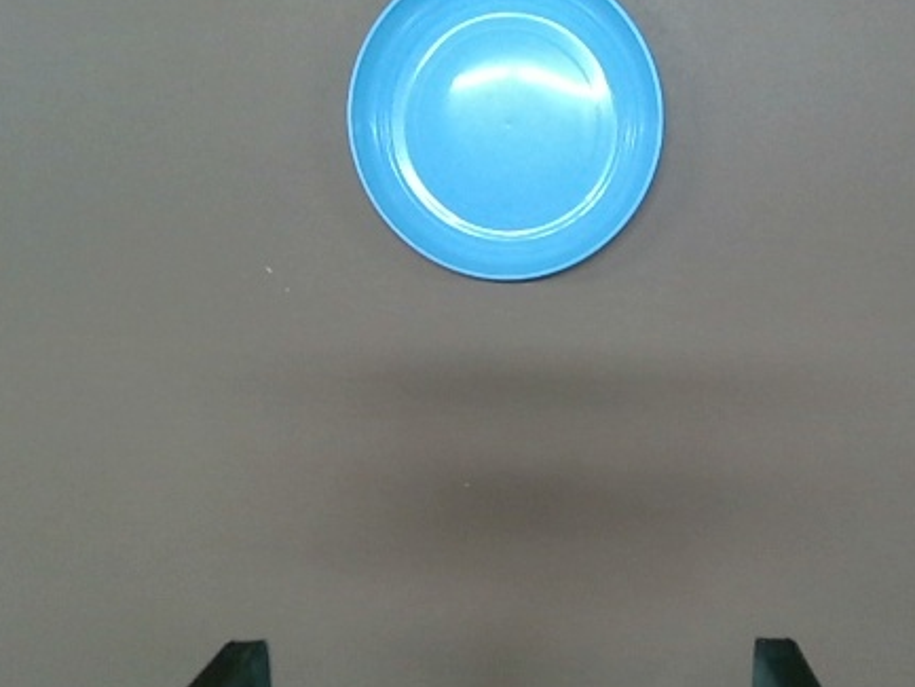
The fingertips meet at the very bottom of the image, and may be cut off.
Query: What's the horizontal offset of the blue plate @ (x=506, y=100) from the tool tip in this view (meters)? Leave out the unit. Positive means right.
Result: -0.03
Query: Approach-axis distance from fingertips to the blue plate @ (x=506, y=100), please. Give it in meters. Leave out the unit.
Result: 0.38
